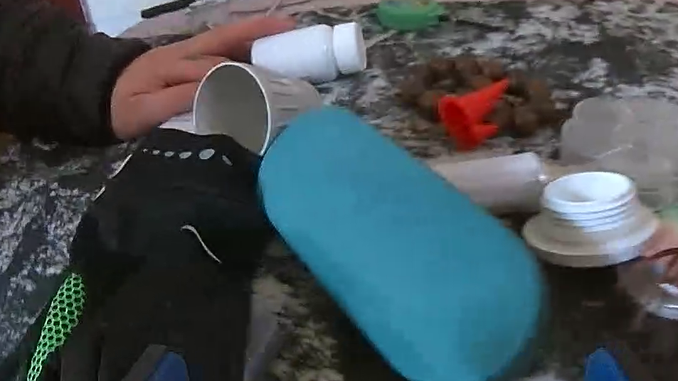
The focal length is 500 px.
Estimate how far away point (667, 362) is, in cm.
16.5
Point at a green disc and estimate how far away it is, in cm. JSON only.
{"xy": [408, 11], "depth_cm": 43.1}
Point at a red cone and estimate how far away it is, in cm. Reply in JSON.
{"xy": [472, 111], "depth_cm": 27.9}
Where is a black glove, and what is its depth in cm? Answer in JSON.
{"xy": [156, 242], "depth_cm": 19.5}
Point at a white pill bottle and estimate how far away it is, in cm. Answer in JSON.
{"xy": [312, 50], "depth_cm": 34.7}
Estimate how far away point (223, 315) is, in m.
0.162
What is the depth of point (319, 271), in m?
0.192
